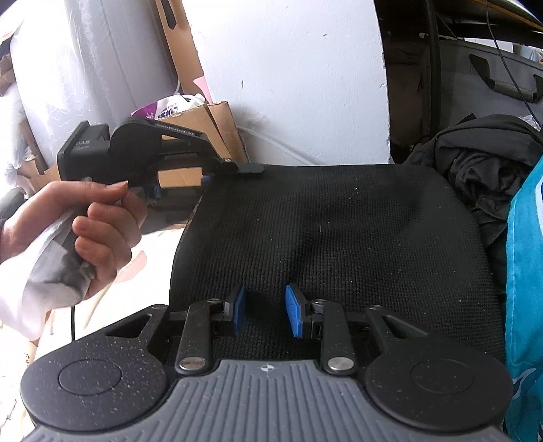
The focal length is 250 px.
Operator: how far away is the crumpled black garment at (482,163) from the camera in this shot
[a] 0.18 metres [b] 0.40 metres
Robot: a
Operator: Quick one: depth of pixel (189,55)?
[a] 1.12 metres [b] 5.06 metres [c] 0.53 metres [d] 2.38 metres
Robot: c
Operator: As seen in the photo, which lies farther from the camera: pixel (468,250) or pixel (165,79)?
[a] pixel (468,250) [b] pixel (165,79)
Robot: b
Operator: Which object lies further away from the lens, pixel (84,187) or pixel (305,78)?
[a] pixel (305,78) [b] pixel (84,187)
Robot: a
Operator: Can you measure pixel (84,187) to the crumpled black garment at (482,163)?
[a] 0.77 metres [b] 0.36 metres
Robot: b
